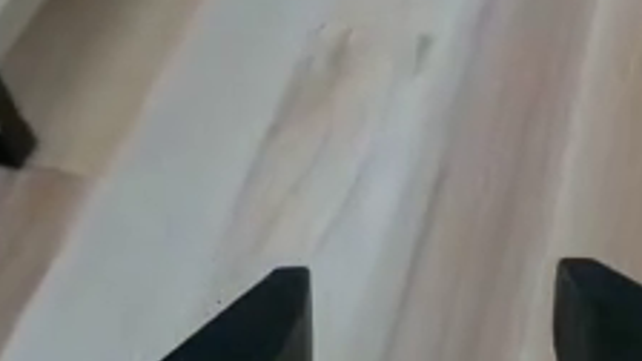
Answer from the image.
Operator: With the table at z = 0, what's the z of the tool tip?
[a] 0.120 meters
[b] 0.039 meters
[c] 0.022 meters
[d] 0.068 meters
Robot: a
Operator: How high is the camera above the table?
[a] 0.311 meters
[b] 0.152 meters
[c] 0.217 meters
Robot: c
